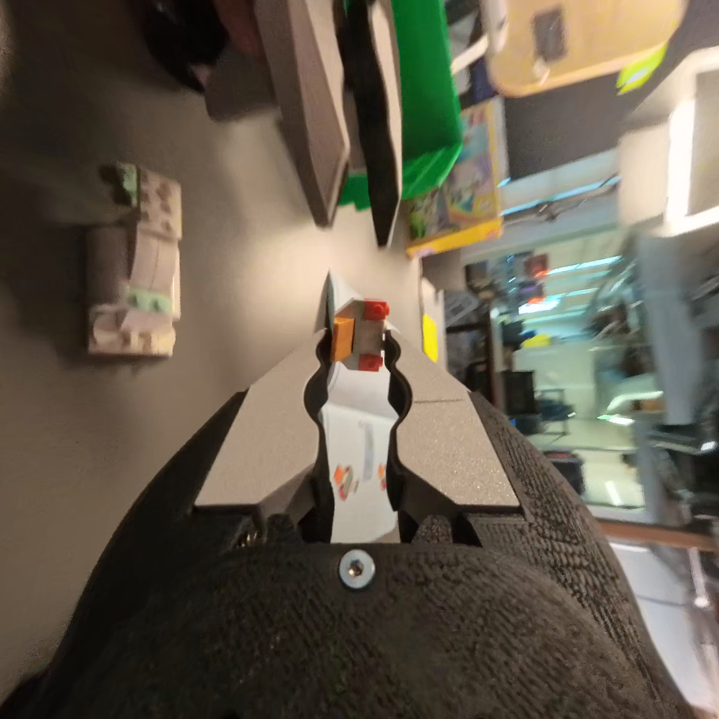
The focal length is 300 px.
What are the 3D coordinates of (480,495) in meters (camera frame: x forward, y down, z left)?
(0.065, 0.029, -0.026)

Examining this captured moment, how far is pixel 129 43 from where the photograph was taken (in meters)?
0.15

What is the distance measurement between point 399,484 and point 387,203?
13.0 centimetres

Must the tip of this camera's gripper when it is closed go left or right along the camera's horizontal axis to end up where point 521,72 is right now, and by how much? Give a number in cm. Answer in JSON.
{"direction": "right", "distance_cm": 23.5}

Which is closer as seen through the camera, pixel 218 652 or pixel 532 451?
pixel 218 652

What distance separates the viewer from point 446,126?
1.451ft

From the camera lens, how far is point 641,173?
0.62m

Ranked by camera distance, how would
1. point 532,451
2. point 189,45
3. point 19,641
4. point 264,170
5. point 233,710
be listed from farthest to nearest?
point 264,170
point 189,45
point 19,641
point 532,451
point 233,710

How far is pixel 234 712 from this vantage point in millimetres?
37

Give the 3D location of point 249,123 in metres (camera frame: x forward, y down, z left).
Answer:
(0.212, -0.166, 0.077)

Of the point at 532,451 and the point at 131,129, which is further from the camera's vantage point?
the point at 131,129

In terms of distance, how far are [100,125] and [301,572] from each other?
0.19m

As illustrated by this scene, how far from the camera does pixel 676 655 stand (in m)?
4.57

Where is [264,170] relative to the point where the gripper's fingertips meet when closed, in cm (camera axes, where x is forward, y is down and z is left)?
(6.8, -12.5, 6.9)

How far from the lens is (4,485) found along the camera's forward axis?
99mm

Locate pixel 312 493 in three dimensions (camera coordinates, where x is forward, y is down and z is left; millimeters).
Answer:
(73, 32, 11)

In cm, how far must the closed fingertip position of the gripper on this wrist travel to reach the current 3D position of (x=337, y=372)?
11.1

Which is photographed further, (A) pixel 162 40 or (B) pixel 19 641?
(A) pixel 162 40

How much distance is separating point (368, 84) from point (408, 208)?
384 millimetres

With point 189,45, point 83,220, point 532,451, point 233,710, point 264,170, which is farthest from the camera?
point 264,170

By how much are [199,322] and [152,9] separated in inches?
6.41

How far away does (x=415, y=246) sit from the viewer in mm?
481

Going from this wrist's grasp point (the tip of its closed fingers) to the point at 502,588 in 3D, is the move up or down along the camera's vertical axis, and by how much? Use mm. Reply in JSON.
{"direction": "down", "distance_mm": 50}

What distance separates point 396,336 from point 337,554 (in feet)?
0.28

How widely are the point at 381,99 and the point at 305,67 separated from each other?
6.3 cm

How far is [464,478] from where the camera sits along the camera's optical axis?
69 mm

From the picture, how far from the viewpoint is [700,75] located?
382 mm
